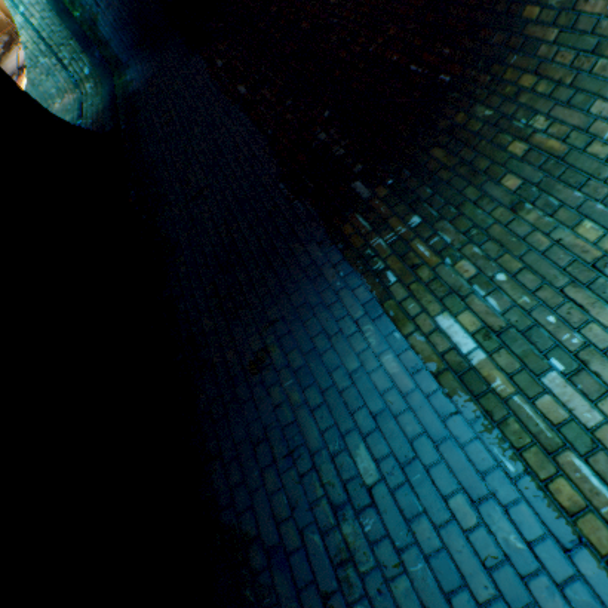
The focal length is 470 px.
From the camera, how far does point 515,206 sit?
106 inches

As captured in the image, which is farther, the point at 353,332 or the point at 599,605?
the point at 353,332

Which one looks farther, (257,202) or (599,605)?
(257,202)

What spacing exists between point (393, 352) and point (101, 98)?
352 inches

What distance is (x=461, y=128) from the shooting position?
3278 mm

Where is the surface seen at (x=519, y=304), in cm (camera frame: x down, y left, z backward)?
(1, -110, -233)

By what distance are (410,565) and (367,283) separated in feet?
5.32

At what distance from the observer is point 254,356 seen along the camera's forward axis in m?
3.04

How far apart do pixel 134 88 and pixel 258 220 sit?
6180 mm

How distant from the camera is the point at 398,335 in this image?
261 centimetres

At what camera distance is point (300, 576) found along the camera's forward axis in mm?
2041

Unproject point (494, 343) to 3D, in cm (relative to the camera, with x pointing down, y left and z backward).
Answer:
(20, -95, -228)

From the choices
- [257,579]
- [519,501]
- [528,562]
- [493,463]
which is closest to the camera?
[528,562]

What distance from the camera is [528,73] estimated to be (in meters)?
2.97

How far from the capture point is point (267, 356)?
117 inches

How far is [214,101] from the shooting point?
6403 millimetres

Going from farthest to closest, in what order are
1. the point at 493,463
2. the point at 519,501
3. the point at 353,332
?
the point at 353,332, the point at 493,463, the point at 519,501

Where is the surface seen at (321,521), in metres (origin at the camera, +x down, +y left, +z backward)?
(1.00, -0.08, -2.15)

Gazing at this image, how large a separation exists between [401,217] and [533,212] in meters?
0.87

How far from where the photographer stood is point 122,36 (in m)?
10.2

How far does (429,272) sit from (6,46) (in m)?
27.6

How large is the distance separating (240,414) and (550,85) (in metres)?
2.70
